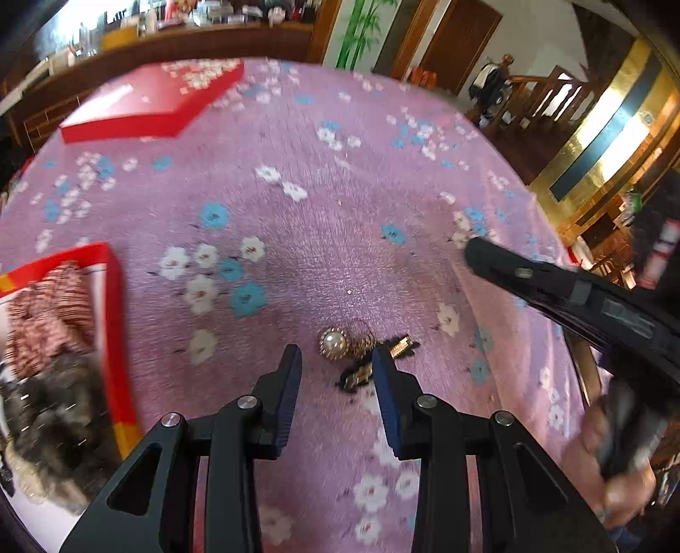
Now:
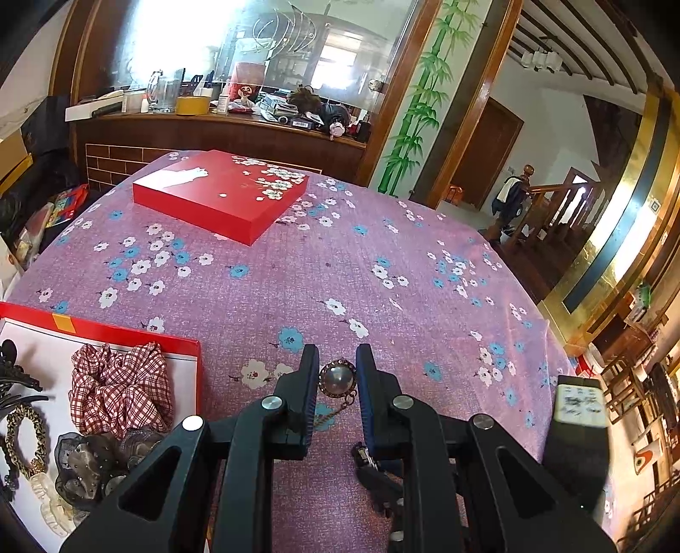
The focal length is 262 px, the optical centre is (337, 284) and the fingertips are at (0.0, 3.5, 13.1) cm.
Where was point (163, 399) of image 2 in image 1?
[80, 316]
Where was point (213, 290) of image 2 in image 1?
[136, 190]
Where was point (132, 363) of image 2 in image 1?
[50, 289]
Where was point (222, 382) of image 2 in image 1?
[141, 280]
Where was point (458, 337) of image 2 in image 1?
[424, 197]
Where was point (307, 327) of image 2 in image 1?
[234, 199]
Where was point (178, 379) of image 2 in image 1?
[98, 292]
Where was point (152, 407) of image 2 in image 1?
[67, 326]
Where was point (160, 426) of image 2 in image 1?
[77, 346]
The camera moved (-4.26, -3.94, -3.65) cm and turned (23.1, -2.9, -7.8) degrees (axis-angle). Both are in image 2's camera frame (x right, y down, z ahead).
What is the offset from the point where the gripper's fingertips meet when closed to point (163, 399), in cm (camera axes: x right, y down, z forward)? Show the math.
Same point in image 1: (80, 316)
Lens distortion: too large to triangulate
Estimated depth ≈ 13.5 cm
Right of the camera ≈ -11.8 cm
Down from the camera ≈ 7.7 cm
Offset = (right, down, depth) - fingertips = (-11.8, 7.7, 13.5) - (0.0, 3.5, 13.1) = (-11.8, 4.2, 0.4) cm
Between the fingers? no
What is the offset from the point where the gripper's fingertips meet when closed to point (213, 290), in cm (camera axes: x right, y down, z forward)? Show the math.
Same point in image 1: (136, 190)
Lens distortion: too large to triangulate
Estimated depth ≈ 25.2 cm
Right of the camera ≈ -13.0 cm
Down from the camera ≈ 0.6 cm
Offset = (right, down, depth) - fingertips = (-13.0, 0.6, 25.2) - (0.0, 3.5, 13.1) = (-13.0, -2.9, 12.1) cm
Between the fingers? no
